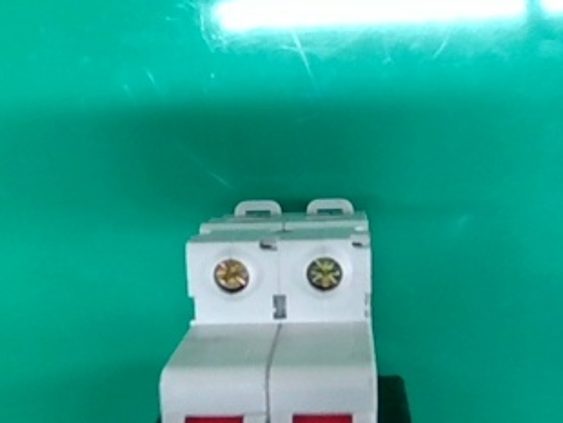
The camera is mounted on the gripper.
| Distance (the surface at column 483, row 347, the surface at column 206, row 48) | 10.4 cm |
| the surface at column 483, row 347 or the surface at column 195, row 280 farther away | the surface at column 483, row 347 |
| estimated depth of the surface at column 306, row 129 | 17.4 cm |
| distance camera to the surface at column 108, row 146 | 17.9 cm |
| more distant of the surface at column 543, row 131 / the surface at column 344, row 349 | the surface at column 543, row 131 |
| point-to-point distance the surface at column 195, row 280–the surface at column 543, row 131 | 9.2 cm |
